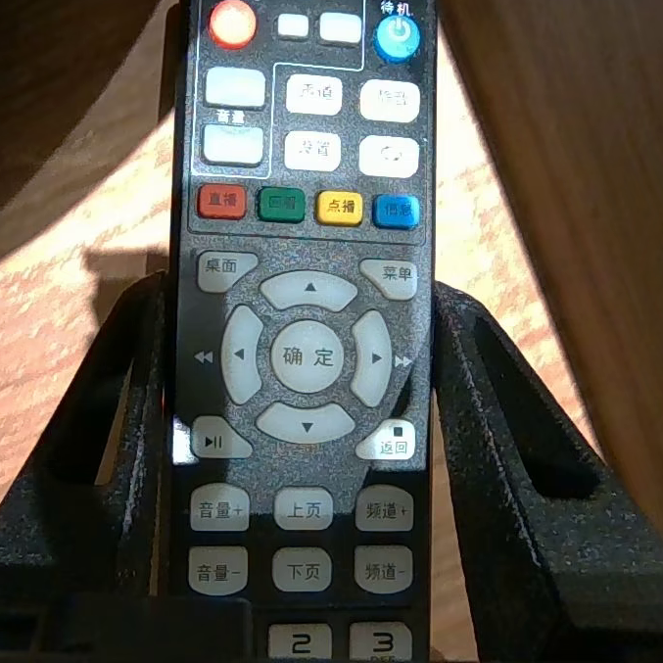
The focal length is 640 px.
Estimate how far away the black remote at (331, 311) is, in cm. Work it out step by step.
Actual size ≈ 3.6 cm
Edge pixels: (172, 309), (430, 313)
Size in pixels = √((430 - 172)² + (313 - 309)²) = 258 px
Depth = focal length × actual size / size in pixels = 640 × 3.6 / 258 = 8.9 cm
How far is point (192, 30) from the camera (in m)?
0.088
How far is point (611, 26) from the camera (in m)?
0.084
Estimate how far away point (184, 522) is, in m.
0.085
